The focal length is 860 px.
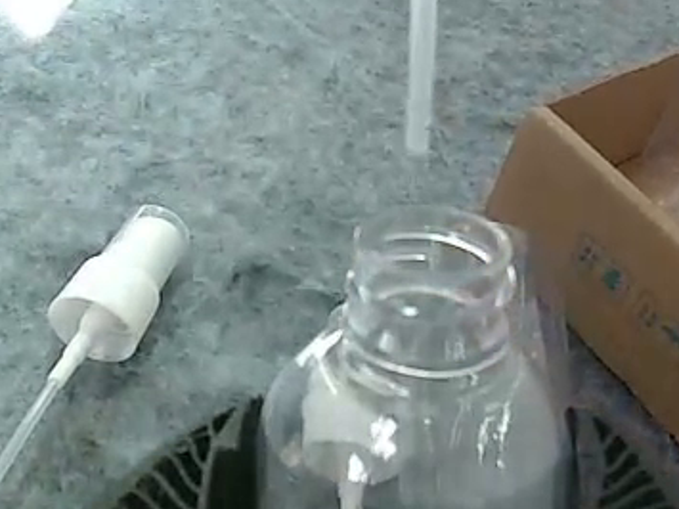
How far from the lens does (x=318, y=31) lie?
1.014 ft

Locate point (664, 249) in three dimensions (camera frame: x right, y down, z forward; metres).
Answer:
(0.083, -0.001, 0.216)

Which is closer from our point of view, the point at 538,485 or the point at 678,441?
the point at 538,485

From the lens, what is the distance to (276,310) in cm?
23.3

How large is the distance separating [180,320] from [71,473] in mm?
46

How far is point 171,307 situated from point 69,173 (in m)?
0.054

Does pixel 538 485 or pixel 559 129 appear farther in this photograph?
pixel 559 129

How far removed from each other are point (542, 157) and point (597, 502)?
0.149 metres

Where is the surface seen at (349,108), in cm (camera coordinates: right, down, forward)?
(0.3, -4.9, 28.6)

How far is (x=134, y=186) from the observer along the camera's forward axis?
252 millimetres

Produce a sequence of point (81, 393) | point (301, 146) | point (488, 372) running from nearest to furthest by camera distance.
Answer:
1. point (488, 372)
2. point (81, 393)
3. point (301, 146)

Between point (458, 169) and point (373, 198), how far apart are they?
0.032 meters

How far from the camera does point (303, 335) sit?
9.02 inches

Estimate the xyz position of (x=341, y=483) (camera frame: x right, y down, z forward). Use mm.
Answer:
(0, 29, 111)

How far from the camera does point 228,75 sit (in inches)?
11.29

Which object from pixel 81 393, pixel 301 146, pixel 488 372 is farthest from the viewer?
pixel 301 146

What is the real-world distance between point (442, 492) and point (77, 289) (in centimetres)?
12.8

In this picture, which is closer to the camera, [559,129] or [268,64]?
[559,129]

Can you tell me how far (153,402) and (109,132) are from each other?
0.091 meters

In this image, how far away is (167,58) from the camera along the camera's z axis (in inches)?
11.29

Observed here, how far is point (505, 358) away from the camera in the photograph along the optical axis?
0.113m

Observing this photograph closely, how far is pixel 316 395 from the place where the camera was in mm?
114

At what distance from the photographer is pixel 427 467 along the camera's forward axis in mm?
110
